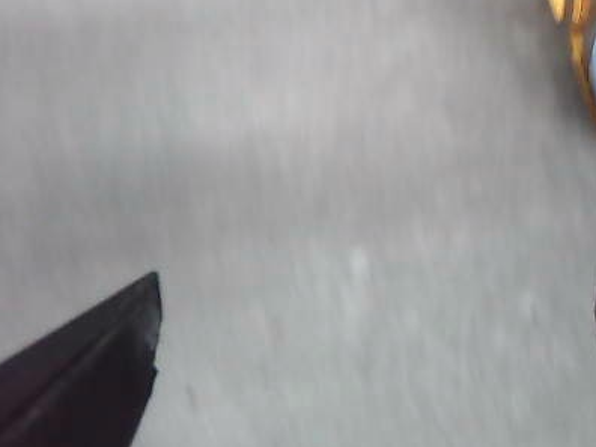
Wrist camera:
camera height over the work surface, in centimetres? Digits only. 30
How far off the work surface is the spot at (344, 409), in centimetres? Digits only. 0
